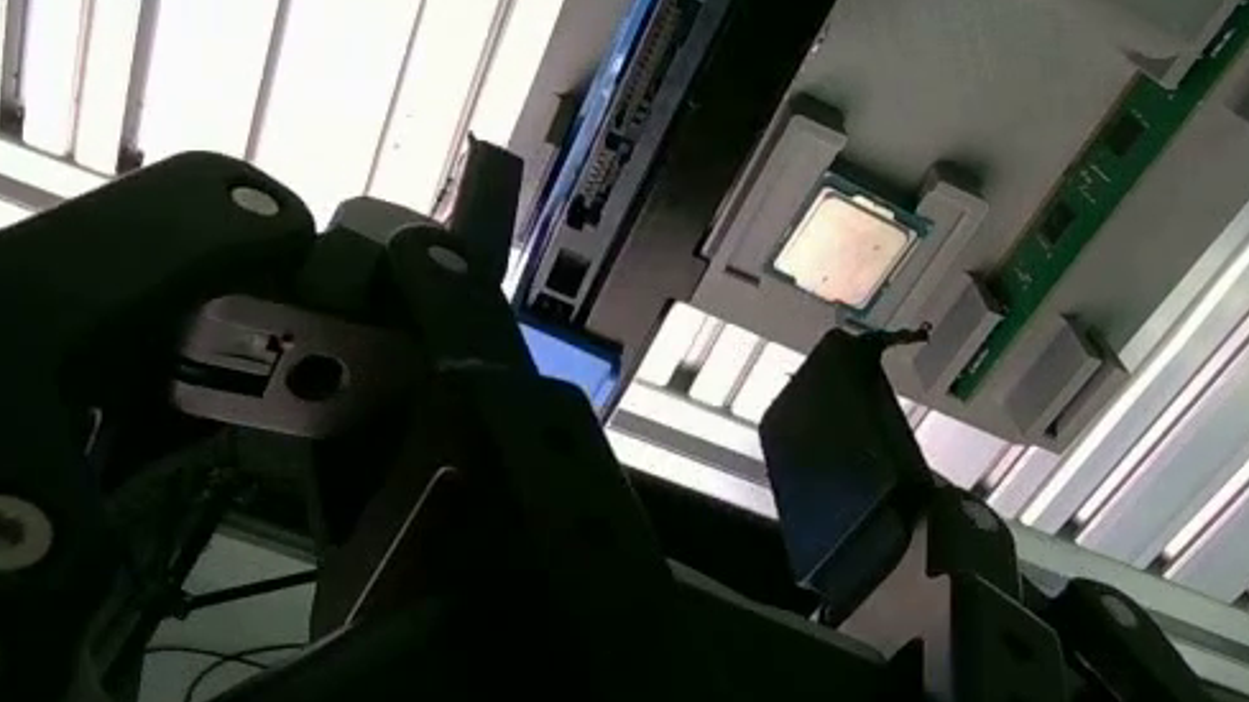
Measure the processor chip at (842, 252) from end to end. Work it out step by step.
Real size ≈ 3.3 cm
Endpoints: (814, 295), (875, 203)
Size in the image = √((875 - 814)² + (295 - 203)²) = 110 px
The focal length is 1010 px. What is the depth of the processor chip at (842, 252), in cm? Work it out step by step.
Distance from the camera = focal length · real size / size in the image = 1010 · 3.3 / 110 = 30.3 cm
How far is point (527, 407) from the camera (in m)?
0.090
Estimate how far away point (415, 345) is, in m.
0.103
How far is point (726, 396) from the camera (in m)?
0.355
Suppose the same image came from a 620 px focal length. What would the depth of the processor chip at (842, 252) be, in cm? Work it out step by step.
Distance from the camera = focal length · real size / size in the image = 620 · 3.3 / 110 = 18.6 cm
